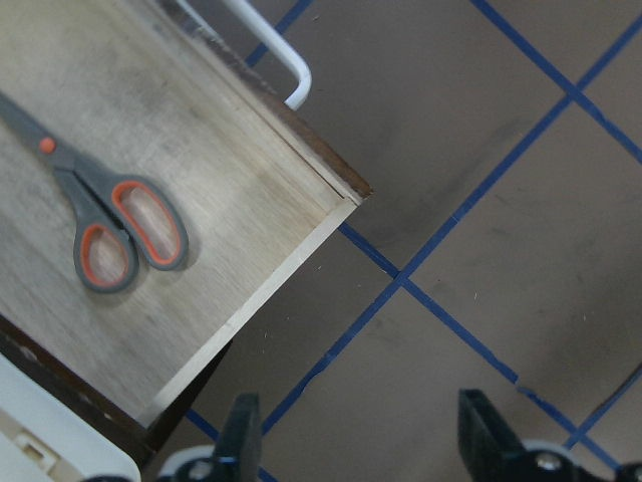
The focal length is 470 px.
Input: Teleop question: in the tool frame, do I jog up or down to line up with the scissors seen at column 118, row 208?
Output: Up
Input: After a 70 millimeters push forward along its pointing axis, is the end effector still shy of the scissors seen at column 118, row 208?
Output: Yep
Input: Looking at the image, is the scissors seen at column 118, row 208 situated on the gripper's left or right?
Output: Left
